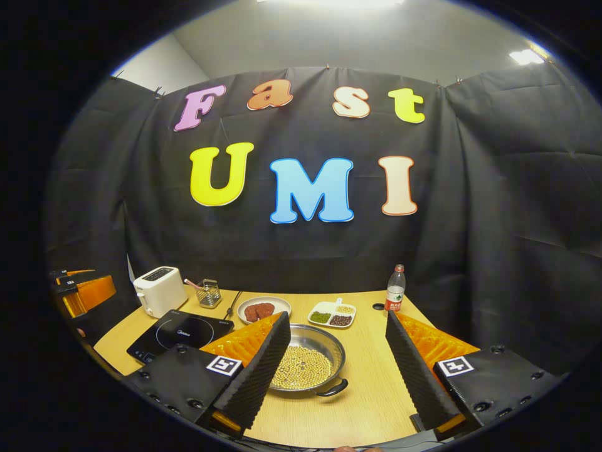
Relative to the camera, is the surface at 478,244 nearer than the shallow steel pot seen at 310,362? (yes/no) no
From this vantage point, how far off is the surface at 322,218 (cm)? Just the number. 81.7
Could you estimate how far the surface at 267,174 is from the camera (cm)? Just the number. 80.7
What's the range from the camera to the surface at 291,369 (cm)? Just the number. 39.7
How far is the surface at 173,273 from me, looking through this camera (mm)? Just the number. 687
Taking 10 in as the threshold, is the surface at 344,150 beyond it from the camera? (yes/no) yes
